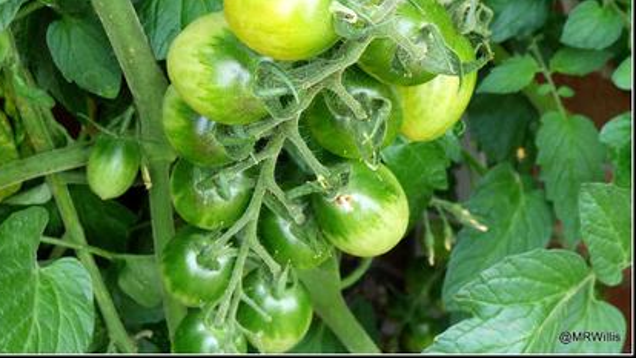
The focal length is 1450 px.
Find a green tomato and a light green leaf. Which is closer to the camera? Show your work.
Green tomato: at (284, 2), depth ≈ 38.8 cm
Light green leaf: at (33, 295), depth ≈ 48.0 cm
Compare the depths: 38.8 < 48.0
Answer: green tomato
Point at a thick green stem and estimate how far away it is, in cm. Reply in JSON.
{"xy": [111, 20], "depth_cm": 48.7}
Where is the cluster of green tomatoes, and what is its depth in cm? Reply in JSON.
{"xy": [326, 125], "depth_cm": 43.2}
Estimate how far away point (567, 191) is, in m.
0.637
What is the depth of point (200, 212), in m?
0.471
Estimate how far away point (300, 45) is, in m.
0.392
